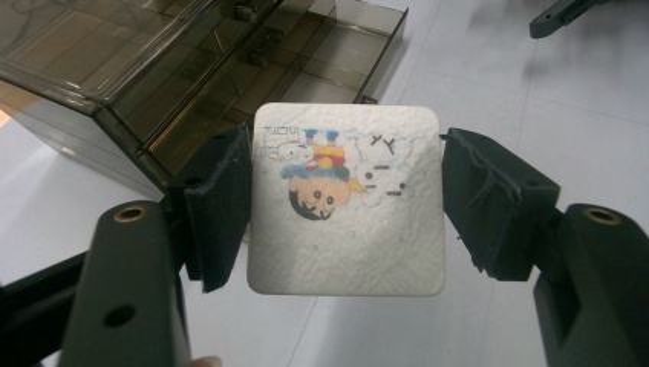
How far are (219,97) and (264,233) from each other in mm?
144

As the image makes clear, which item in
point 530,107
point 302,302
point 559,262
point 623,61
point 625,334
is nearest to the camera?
point 625,334

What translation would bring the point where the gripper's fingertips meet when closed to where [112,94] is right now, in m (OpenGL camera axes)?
(-0.095, 0.034, -0.033)

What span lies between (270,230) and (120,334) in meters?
0.045

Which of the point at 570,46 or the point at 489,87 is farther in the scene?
the point at 570,46

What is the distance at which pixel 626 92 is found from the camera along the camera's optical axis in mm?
263

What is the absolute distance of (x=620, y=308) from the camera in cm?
4.8

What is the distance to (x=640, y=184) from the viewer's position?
0.221 meters

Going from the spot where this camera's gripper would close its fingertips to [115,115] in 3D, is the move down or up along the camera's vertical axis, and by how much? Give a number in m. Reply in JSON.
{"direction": "up", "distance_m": 0.025}

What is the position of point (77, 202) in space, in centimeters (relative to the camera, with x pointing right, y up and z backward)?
(-17.8, -1.4, -23.7)

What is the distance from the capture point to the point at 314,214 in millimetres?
87

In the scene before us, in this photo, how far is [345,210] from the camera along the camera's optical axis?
0.087m

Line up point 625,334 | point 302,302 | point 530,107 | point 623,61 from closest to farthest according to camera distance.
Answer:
point 625,334, point 302,302, point 530,107, point 623,61

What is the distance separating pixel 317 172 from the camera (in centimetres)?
8.9

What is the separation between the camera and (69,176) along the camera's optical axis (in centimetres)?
24.9

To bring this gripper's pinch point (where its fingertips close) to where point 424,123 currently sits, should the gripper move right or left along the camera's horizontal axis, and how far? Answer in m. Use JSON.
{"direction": "right", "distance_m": 0.023}

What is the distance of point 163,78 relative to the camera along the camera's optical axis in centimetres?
16.2

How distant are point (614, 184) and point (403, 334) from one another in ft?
0.581

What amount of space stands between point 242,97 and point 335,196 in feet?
0.536

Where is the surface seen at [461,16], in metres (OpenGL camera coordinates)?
(0.133, 0.164, -0.322)

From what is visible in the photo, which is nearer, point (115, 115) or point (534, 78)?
point (115, 115)

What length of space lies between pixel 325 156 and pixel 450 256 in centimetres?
14.6

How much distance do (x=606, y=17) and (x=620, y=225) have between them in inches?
14.22

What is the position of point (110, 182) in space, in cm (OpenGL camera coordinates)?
(-15.8, 0.1, -24.4)

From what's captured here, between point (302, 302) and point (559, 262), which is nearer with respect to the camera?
point (559, 262)

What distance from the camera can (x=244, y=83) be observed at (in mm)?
223

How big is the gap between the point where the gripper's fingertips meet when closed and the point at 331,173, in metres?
0.019
